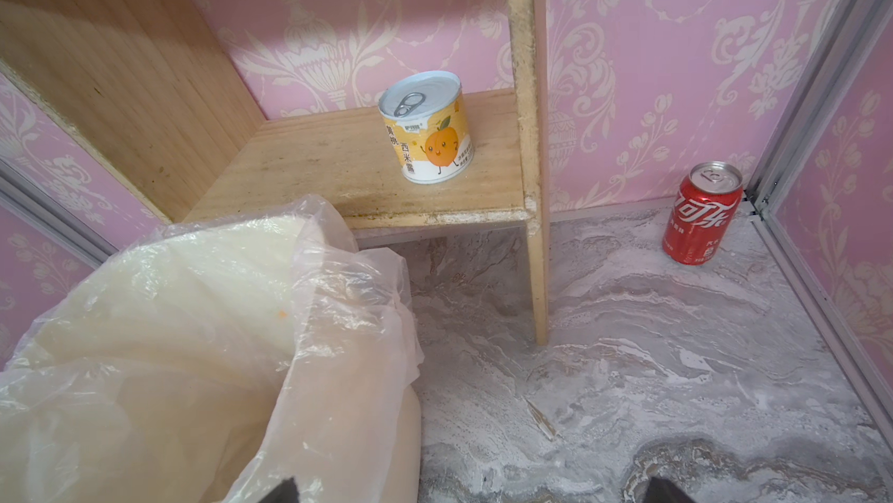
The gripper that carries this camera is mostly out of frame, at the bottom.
Aiming the end effector at the lid at pixel (421, 95) requires, in the camera image, a move up.
The TCP, moving up or down in the tool frame to center on the red cola can at pixel (709, 196), needs to go 5 mm up.
From the lens, the red cola can at pixel (709, 196) is about 404 mm away.
